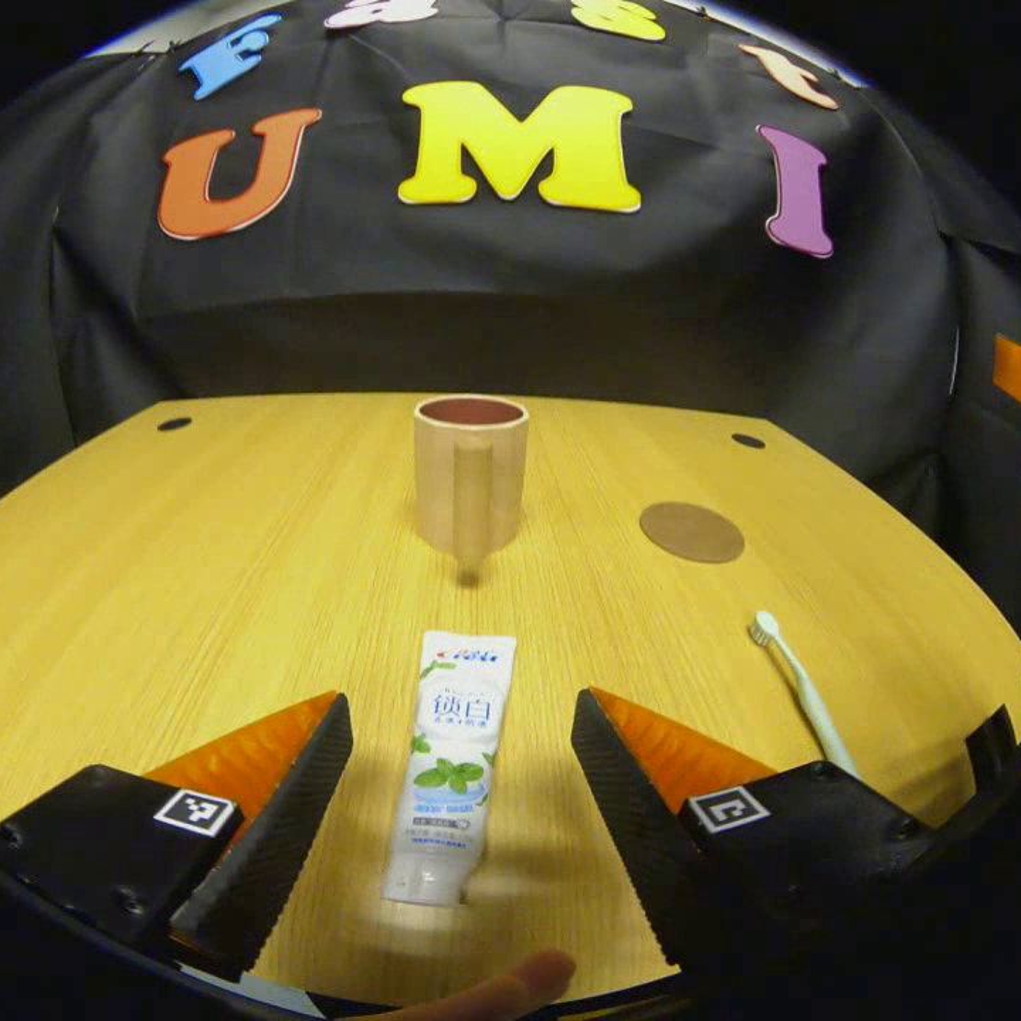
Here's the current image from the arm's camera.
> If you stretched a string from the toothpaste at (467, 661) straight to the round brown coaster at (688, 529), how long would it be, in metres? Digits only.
0.222
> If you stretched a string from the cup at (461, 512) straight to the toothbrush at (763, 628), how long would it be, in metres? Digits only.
0.200
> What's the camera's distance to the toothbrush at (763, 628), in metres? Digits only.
0.223
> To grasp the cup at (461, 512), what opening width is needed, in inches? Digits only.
2.6
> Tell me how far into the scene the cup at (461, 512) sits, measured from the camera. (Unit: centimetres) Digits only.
25.4
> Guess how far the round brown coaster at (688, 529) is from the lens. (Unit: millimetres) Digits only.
329
